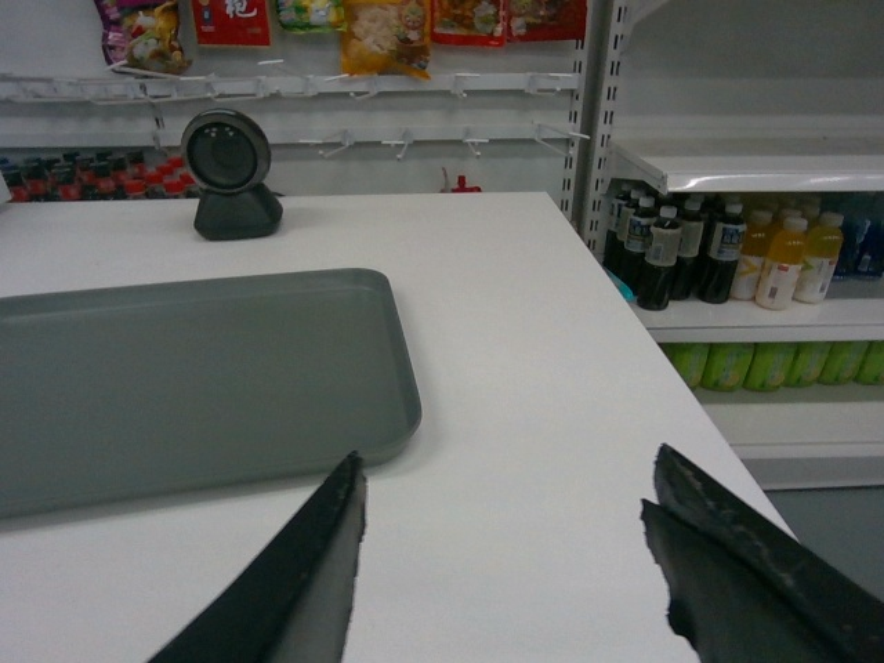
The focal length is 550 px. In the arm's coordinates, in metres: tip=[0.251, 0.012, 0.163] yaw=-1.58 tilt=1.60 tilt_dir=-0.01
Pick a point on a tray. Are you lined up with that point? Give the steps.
Tray: pixel (271, 373)
Where the gripper would land if lowered vertically: below the picture
Offset right in the picture ≈ -0.143 m
Offset up in the picture ≈ 0.254 m
Picture right, in the arm's axes = (cos(yaw), sin(yaw)) = (cos(-1.58), sin(-1.58)) = (-0.009, -1.000)
Picture up, in the arm's axes = (-sin(yaw), cos(yaw)) = (1.000, -0.009)
Move = offset right · picture right + offset up · picture up = -0.143 · (-0.009, -1.000) + 0.254 · (1.000, -0.009) = (0.255, 0.141) m
Target = tip + move = (0.251, 0.012) + (0.255, 0.141) = (0.506, 0.153) m
Distance to move = √(0.255² + 0.141²) = 0.291 m
Lined up (within 0.02 m)? 0.291 ≥ 0.02, so no
